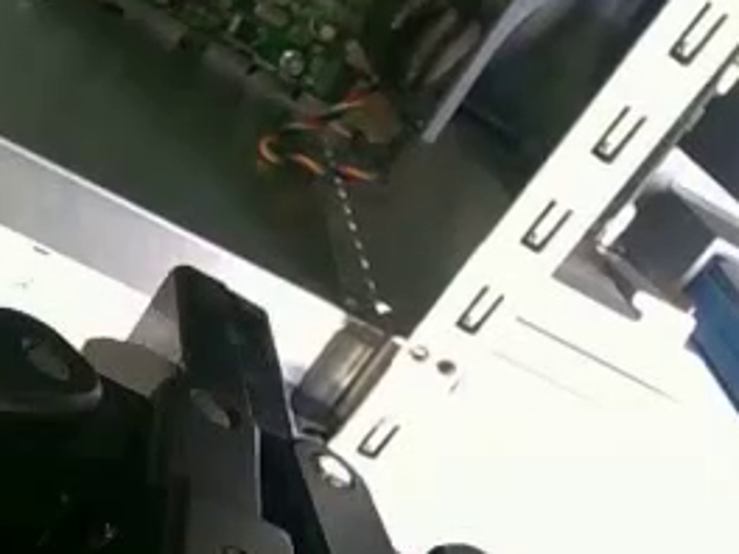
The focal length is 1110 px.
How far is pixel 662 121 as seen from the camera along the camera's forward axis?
0.23 metres

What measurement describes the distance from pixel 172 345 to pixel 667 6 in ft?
0.42

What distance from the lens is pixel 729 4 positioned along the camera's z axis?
219 mm

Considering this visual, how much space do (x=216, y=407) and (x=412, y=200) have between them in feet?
0.57

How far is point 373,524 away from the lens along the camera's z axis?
0.12 meters

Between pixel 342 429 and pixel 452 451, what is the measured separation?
0.752 feet

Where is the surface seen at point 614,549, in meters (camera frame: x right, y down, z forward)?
(0.107, 0.122, 0.510)

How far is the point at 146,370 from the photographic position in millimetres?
128

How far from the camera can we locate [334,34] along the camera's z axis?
14.55 inches

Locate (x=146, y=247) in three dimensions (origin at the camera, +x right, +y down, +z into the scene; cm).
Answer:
(-4.9, -0.7, 23.9)

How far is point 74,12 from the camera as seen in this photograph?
0.33m

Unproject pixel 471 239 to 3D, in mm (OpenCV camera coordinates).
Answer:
(20, -8, 240)

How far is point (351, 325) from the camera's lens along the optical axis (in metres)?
0.25

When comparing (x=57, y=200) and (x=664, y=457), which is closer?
(x=57, y=200)

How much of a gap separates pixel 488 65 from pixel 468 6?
0.03 m

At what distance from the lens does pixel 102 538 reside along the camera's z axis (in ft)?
0.33

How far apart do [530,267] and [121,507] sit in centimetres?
14.9

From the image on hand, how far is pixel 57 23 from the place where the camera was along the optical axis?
311 mm

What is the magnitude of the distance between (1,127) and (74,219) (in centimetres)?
2.5
